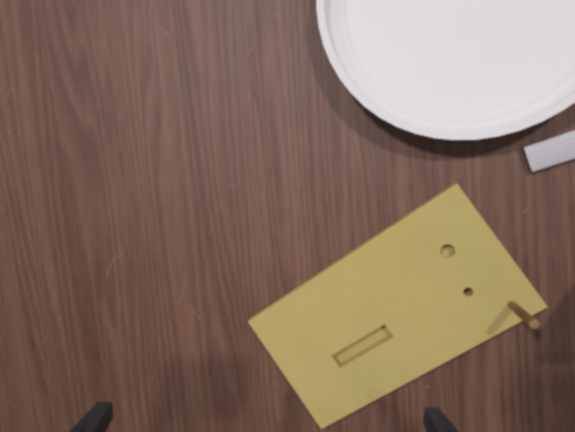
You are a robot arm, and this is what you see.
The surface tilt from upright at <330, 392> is 90°.
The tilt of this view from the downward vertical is 14°.
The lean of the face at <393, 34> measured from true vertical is 90°.
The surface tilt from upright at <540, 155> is 90°.
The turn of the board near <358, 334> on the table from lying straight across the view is 36°.
